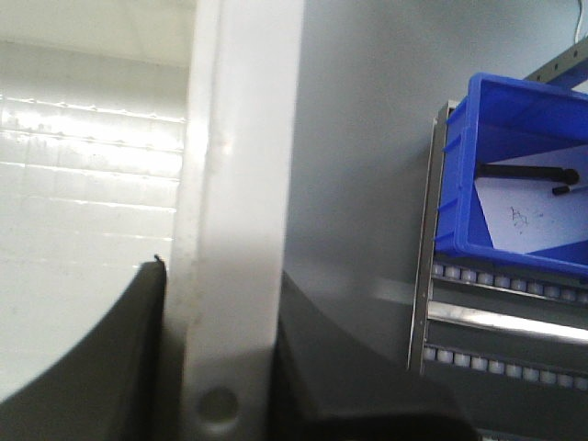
[request] How far is the surface at (x=74, y=278) from me, looking through this camera in cm? No need to be exact.
[reply] 28 centimetres
[request] How far is the surface at (x=172, y=262) from me, looking through this camera in cm? No need to be exact.
[reply] 9 centimetres
[request] How far is the surface at (x=492, y=140) from me, looking through this camera in cm? No need to be exact.
[reply] 107 centimetres
[request] How far is the surface at (x=223, y=102) from me, looking through this camera in cm? No need to be exact.
[reply] 8 centimetres
